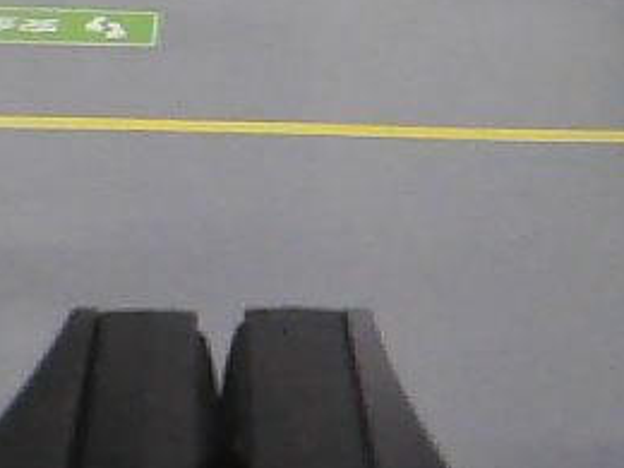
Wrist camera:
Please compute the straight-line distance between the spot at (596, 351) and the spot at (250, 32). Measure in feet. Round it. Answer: Roughly 5ft.
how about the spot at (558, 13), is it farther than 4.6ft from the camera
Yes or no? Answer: Yes.
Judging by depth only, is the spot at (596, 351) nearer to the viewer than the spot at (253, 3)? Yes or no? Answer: Yes.
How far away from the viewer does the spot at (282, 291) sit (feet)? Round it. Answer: Roughly 6ft.
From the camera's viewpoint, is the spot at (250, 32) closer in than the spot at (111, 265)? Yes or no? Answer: No.
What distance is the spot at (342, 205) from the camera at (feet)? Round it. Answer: Roughly 7ft.
